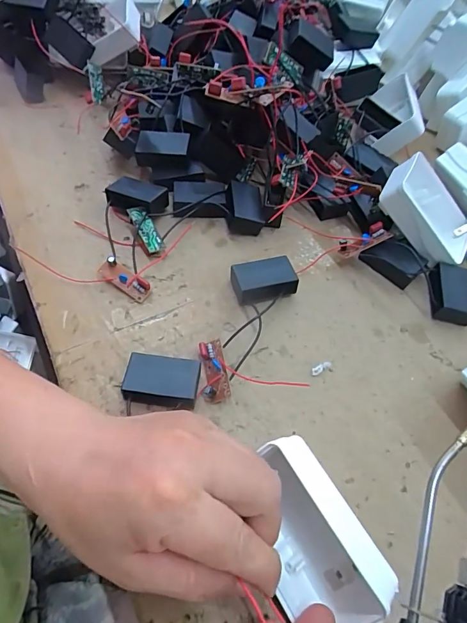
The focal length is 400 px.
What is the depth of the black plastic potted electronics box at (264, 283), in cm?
32.0
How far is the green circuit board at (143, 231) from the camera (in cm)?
33.8
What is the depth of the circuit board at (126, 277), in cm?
31.4
